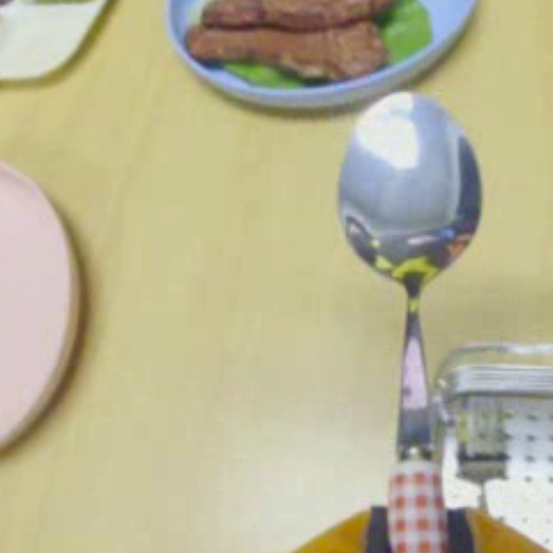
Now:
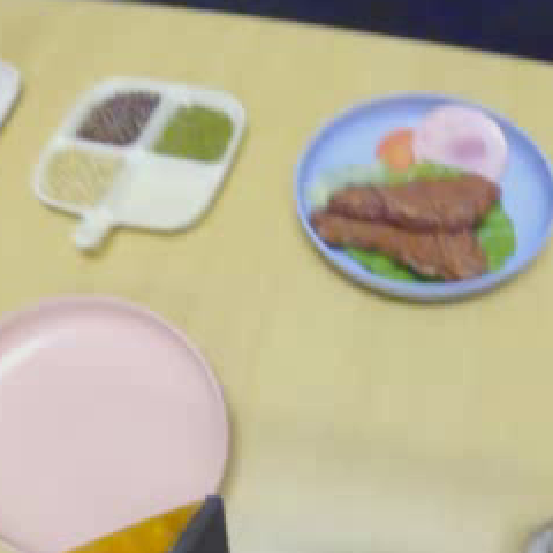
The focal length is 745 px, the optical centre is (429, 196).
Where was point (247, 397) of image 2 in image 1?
[113, 243]
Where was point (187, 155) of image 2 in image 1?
[65, 0]
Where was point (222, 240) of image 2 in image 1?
[96, 80]
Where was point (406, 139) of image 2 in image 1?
out of view
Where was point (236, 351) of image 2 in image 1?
[105, 195]
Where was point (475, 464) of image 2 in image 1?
[382, 306]
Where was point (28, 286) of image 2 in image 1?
out of view
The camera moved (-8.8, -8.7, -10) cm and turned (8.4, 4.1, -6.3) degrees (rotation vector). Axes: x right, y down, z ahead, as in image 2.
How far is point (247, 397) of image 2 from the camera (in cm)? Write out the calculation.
Match in image 1: (113, 243)
Lens distortion: too large to triangulate
Depth by eye ≈ 46.7 cm
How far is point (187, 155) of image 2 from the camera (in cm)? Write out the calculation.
Match in image 1: (65, 0)
Lens distortion: too large to triangulate
Depth by eye ≈ 58.8 cm
